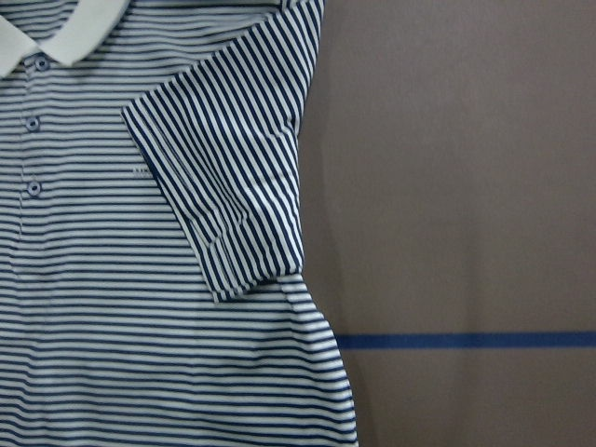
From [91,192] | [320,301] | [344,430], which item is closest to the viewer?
[344,430]

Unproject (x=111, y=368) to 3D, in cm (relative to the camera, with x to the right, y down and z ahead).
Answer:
(-12.9, 10.1, 29.6)

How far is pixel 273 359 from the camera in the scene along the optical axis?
28.1 cm

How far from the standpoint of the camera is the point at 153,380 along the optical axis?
0.292 m

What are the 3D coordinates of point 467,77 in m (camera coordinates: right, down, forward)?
(0.114, -0.097, 0.290)

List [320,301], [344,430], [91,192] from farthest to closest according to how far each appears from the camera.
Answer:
1. [91,192]
2. [320,301]
3. [344,430]

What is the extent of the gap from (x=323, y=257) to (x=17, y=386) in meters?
0.239

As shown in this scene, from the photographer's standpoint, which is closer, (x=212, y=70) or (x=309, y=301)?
(x=309, y=301)

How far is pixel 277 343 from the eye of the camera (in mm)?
280

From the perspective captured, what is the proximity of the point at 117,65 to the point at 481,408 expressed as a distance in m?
0.350

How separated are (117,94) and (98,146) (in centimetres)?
4.3

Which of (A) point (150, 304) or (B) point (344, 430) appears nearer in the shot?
(B) point (344, 430)

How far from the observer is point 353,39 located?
30.6 cm

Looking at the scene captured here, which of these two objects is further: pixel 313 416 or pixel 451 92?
pixel 451 92

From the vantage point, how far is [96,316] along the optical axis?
305 mm

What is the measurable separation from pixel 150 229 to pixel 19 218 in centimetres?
10.6

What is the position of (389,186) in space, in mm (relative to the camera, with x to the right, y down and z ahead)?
(61, -24, 290)

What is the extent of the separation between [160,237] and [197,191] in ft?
0.139

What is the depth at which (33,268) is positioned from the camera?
316mm

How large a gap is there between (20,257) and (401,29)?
1.054 feet

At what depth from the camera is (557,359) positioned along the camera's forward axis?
0.263m

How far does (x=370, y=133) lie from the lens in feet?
0.972

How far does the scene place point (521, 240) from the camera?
27.4cm
